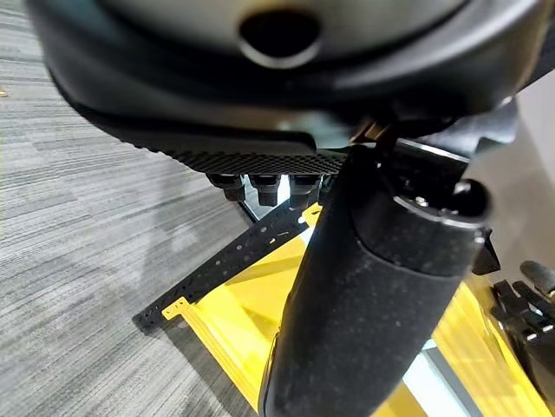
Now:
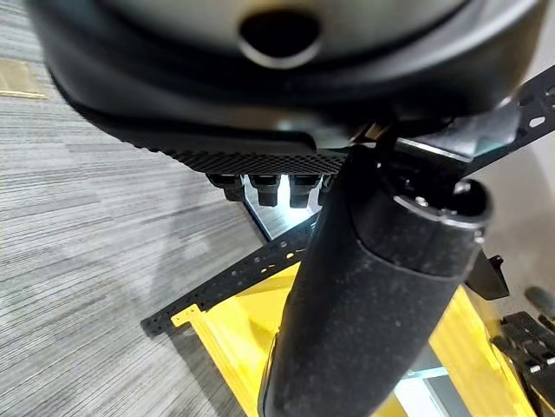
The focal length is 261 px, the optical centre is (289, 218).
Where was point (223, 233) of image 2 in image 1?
[210, 222]
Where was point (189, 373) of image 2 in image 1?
[187, 363]
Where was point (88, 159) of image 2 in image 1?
[58, 156]
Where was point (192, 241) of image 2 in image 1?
[178, 232]
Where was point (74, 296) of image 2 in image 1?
[60, 298]
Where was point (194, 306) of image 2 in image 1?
[182, 298]
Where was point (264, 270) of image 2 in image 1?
[247, 258]
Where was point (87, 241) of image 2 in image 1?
[67, 241]
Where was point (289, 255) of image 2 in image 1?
[271, 241]
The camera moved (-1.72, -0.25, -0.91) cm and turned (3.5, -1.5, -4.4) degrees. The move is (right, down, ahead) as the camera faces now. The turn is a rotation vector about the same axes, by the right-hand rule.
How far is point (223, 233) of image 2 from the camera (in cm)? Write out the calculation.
Same point in image 1: (210, 222)
Lens distortion: small
Corrected for the turn = (210, 222) rotated by (-3.5, 1.5, 4.4) degrees = (217, 232)
Disparity in x = 217 - 223 = -6 px, too small to triangulate
Estimated depth: about 85.1 cm
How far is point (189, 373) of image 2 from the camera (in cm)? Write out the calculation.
Same point in image 1: (187, 363)
Lens distortion: small
Corrected for the turn = (187, 363) rotated by (-3.5, 1.5, 4.4) degrees = (180, 375)
Disparity in x = 180 - 189 = -9 px, too small to triangulate
Estimated depth: about 59.6 cm
